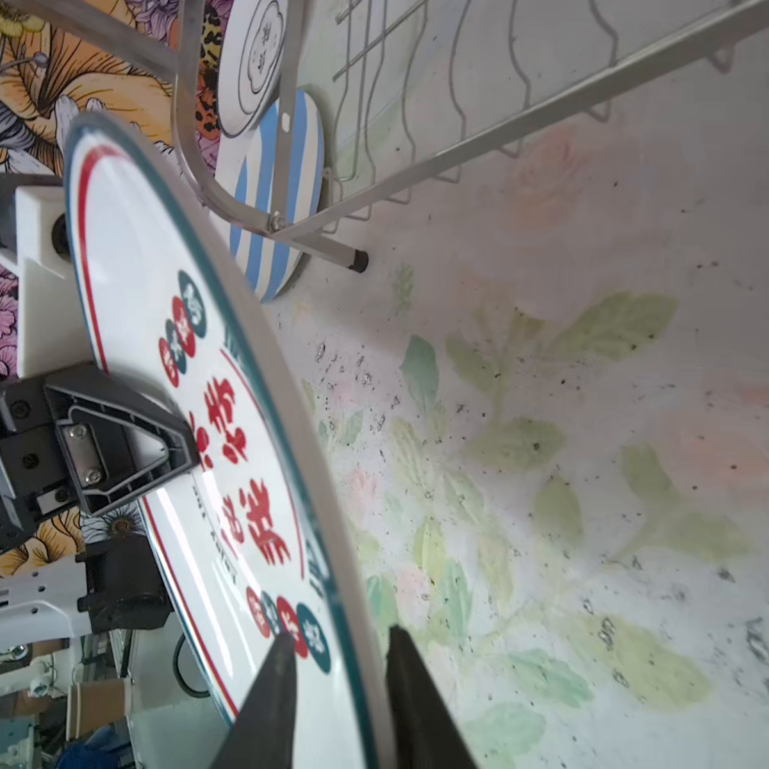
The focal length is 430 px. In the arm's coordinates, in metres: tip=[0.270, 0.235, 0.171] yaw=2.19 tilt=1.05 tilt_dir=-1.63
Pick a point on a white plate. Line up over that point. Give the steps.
White plate: at (247, 532)
Where the gripper would land: (636, 554)
Gap right in the picture ≈ -0.048 m
Gap up in the picture ≈ 0.017 m
Picture right, in the arm's axes = (cos(yaw), sin(yaw)) = (cos(2.19), sin(2.19)) = (-0.580, 0.814)
Picture up, in the arm's axes = (-sin(yaw), cos(yaw)) = (-0.814, -0.580)
Move = gap right × picture right + gap up × picture up = -0.048 × (-0.580, 0.814) + 0.017 × (-0.814, -0.580) = (0.014, -0.049) m
Target = tip + move = (0.270, 0.235) + (0.014, -0.049) = (0.284, 0.186) m
Length of the move = √(0.014² + (-0.049)²) = 0.051 m
Lined up already (within 0.02 m)? 0.051 ≥ 0.02, so no
